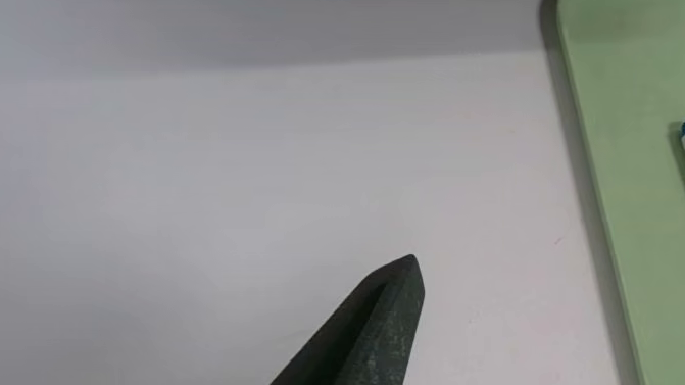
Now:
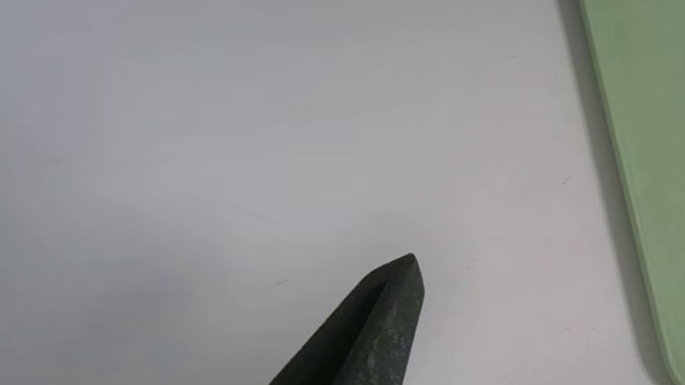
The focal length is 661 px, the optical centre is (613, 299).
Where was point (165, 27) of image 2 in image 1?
[205, 103]
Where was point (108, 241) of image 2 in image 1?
[144, 291]
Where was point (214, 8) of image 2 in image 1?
[248, 88]
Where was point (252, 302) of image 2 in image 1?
[270, 348]
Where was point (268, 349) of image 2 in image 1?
out of view
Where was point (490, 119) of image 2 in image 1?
[490, 186]
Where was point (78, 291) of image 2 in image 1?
[114, 336]
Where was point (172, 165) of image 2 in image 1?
[204, 224]
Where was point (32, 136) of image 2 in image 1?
[82, 198]
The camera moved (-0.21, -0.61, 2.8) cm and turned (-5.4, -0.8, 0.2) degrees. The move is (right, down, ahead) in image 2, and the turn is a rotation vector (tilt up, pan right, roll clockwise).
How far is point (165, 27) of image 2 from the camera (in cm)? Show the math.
Match in image 1: (205, 103)
Lens distortion: small
Corrected for the turn = (205, 103) rotated by (5.4, 0.8, -0.2) degrees = (204, 37)
Disparity in x = 204 - 165 = 39 px
Pixels from centre = 204 - 613 = -409 px
Depth = (focal length * move right - pixels from centre * move ahead) / disparity = (661 * (-0.21) - (-409) * 2.8) / 39 = (-138.81 - (-1145.2)) / 39 = 1006.39 / 39 = 25.8 cm
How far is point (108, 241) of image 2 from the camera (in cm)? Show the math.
Match in image 1: (144, 291)
Lens distortion: too large to triangulate
Depth by eye ≈ 24.3 cm
